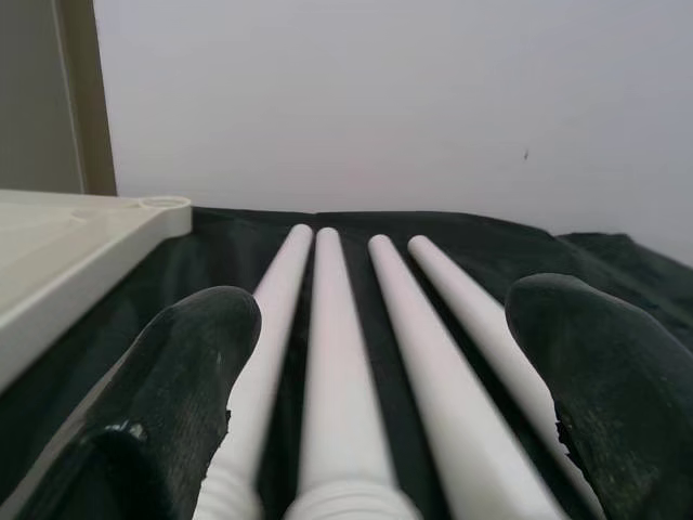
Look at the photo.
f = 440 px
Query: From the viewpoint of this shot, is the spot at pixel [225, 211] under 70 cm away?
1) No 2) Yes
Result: 2) Yes
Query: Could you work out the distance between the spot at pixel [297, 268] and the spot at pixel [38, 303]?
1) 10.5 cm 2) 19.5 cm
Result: 2) 19.5 cm
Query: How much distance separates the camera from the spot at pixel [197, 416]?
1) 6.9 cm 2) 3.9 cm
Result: 1) 6.9 cm
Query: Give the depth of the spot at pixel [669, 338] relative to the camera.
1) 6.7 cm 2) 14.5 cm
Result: 1) 6.7 cm
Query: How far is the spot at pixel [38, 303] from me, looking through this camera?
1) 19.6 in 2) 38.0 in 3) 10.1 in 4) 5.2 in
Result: 3) 10.1 in
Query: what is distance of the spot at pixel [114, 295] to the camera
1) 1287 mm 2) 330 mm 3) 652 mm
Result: 2) 330 mm
